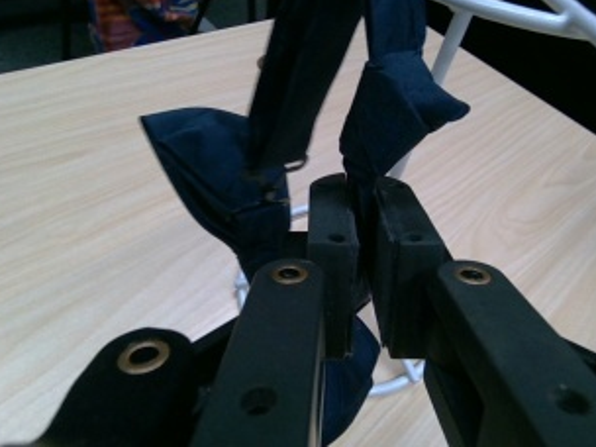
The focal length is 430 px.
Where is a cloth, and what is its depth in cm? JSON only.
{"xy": [146, 8], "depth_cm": 84.6}
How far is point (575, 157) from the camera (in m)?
0.440
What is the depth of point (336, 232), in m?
0.088
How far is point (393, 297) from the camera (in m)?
0.086
